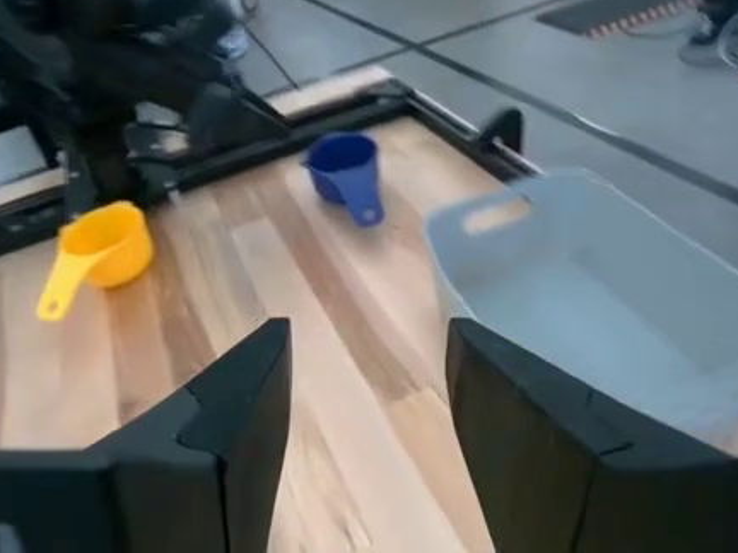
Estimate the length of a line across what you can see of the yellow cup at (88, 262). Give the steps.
Real span ≈ 6.9 cm
Endpoints: (68, 226), (102, 287)
Span in pixels = sqrt((102 - 68)^2 + (287 - 226)^2) = 70 px
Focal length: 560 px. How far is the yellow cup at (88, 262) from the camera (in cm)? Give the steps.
Depth = focal length * real span / span in pixels = 560 * 6.9 / 70 = 55.2 cm
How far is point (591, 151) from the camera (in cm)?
219.1
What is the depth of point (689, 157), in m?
2.045
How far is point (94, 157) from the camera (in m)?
0.598
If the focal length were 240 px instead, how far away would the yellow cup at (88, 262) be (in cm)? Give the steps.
Depth = focal length * real span / span in pixels = 240 * 6.9 / 70 = 23.7 cm
